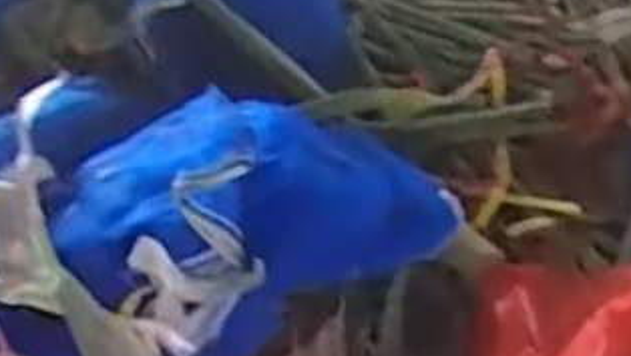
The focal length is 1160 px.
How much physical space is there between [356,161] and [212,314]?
0.201 metres

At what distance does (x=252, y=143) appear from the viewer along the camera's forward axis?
96.9 centimetres

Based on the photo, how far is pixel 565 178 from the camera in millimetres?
1110

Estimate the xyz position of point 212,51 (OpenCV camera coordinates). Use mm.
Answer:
(-106, -130, 1227)

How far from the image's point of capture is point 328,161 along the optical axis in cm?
101.0

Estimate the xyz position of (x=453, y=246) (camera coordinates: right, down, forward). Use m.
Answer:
(0.123, 0.061, 1.035)

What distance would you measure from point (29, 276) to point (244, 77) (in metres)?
0.406

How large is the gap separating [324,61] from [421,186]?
46.1cm

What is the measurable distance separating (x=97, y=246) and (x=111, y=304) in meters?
0.048

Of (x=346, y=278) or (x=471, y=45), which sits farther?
(x=471, y=45)

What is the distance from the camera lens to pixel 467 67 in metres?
1.224

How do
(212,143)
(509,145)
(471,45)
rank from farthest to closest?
(471,45) → (509,145) → (212,143)

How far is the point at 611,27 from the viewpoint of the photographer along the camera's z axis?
1300 millimetres

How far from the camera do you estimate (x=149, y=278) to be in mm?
917

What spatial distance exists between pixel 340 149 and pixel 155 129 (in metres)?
0.161

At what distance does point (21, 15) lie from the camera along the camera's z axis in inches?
47.93

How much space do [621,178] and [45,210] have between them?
54.0 centimetres

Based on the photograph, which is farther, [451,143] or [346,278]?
[451,143]

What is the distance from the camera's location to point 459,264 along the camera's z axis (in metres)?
1.073

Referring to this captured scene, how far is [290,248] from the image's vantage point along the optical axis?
0.965 m

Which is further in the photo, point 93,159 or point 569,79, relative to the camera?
point 569,79

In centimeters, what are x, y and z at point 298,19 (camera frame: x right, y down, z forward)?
(-2.0, -19.5, 145.4)

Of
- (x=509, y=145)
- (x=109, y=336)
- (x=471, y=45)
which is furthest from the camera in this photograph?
(x=471, y=45)
